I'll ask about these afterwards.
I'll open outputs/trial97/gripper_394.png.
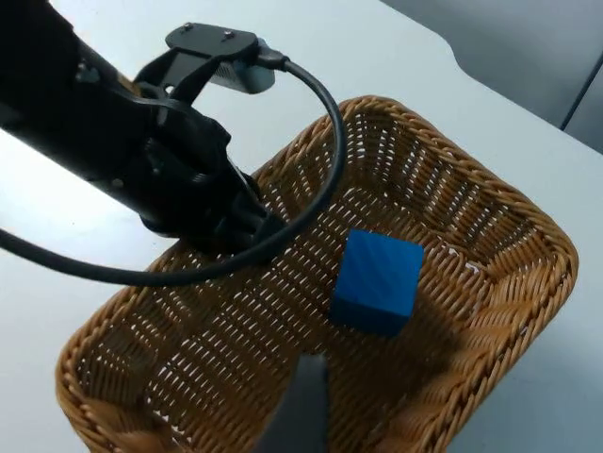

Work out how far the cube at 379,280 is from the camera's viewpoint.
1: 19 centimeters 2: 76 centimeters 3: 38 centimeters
3
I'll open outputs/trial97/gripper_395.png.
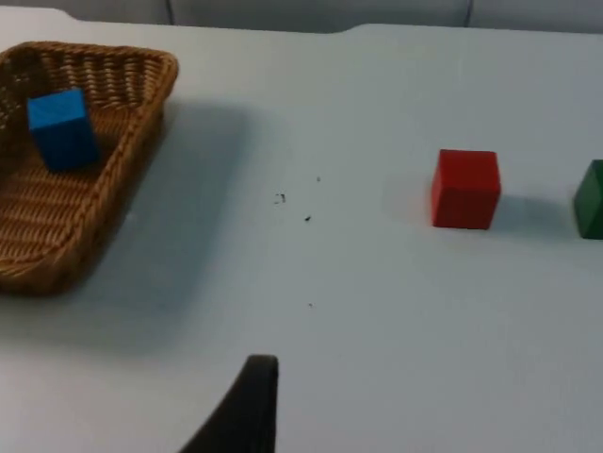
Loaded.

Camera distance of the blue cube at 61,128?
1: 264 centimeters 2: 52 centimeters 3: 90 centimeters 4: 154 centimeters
2
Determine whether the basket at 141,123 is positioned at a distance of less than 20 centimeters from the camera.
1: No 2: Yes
1
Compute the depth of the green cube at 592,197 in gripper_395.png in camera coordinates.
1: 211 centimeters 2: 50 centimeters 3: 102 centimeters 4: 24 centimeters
2
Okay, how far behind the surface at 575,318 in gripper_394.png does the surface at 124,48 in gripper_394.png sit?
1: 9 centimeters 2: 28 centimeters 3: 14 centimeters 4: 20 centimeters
3
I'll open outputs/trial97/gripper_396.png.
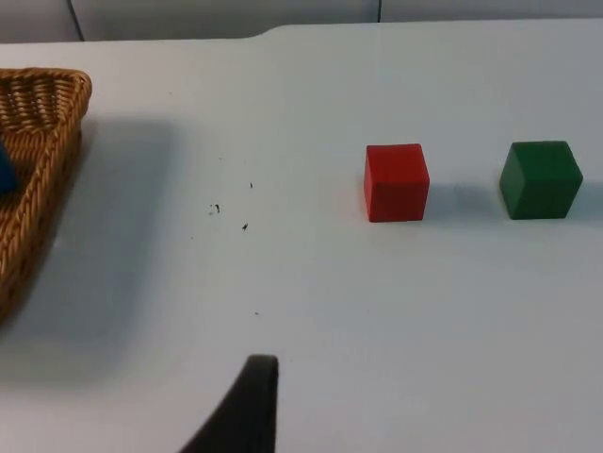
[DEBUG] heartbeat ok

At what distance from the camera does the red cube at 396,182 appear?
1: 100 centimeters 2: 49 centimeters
2
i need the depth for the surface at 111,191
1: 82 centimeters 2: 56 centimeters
2
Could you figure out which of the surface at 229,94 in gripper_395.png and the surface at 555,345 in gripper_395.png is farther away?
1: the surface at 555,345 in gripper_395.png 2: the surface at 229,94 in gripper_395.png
2
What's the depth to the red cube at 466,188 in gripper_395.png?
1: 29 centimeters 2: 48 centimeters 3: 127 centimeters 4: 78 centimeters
2
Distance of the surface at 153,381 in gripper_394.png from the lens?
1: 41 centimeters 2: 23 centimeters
1
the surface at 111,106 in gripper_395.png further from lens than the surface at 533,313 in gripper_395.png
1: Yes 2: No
1
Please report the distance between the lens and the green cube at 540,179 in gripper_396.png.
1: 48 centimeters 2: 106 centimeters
1
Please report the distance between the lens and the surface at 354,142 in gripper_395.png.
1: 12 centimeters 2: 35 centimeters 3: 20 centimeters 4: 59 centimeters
4
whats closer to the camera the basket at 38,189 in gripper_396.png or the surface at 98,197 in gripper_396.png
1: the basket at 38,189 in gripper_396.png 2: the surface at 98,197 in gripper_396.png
1
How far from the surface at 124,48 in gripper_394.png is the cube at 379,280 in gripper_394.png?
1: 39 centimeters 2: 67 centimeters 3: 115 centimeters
1
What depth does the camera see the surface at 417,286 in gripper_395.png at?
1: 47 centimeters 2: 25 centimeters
1
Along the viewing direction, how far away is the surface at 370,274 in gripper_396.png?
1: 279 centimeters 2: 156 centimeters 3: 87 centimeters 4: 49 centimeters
4
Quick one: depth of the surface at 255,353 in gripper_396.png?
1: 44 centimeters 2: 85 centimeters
1
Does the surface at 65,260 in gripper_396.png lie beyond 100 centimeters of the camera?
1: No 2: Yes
1
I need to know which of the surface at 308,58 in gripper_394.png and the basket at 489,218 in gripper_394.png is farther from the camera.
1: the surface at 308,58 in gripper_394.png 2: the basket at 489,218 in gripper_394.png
1
